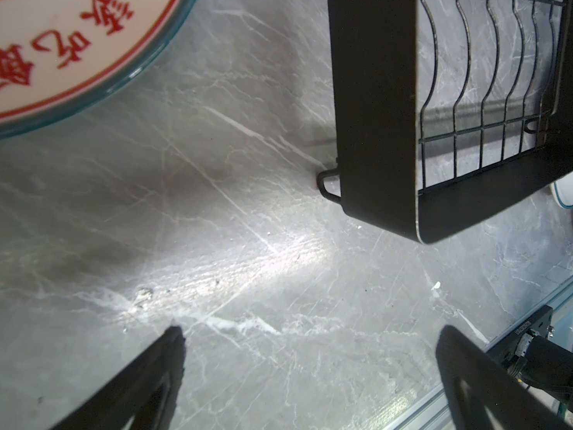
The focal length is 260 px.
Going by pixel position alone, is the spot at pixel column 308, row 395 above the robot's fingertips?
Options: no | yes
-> no
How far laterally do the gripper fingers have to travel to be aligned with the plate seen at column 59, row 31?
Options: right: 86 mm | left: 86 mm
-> left: 86 mm
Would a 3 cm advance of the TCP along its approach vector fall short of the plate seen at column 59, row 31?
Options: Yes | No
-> Yes
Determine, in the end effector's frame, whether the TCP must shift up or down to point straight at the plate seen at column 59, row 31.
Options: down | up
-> up
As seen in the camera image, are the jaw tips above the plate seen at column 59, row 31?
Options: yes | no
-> no
